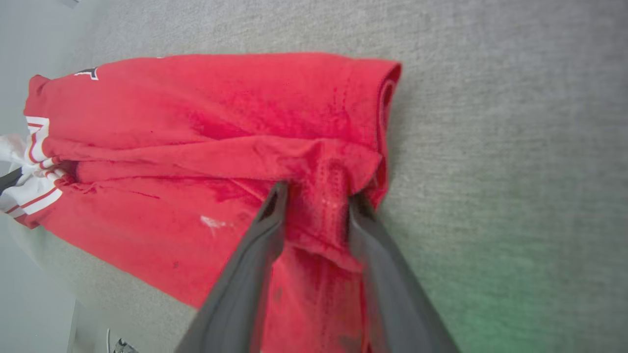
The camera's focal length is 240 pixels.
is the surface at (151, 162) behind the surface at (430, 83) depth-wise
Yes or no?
yes

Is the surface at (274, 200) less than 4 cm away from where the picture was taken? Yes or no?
no

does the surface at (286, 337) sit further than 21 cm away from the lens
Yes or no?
no

